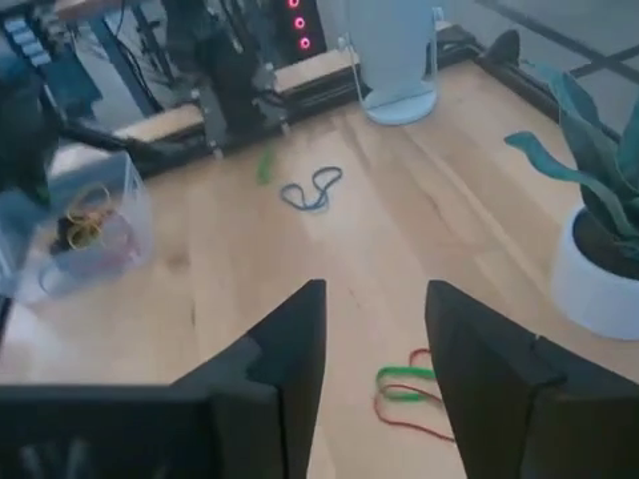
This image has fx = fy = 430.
Q: tcp to the white plant pot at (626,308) along the approach axis, how far
(in millimetres)
A: 181 mm.
Q: Looking down from my wrist, is the white plant pot off to my left?
A: No.
